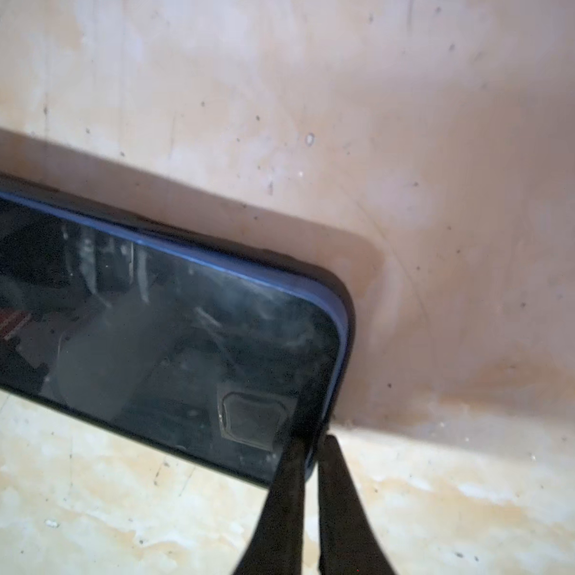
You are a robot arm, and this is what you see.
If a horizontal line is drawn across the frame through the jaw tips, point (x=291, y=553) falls below it.
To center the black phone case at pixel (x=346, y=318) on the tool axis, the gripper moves 0.4 inches right and 1.7 inches up.
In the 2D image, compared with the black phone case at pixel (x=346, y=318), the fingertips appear lower.
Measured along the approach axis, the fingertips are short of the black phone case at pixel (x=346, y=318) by 0.3 inches.
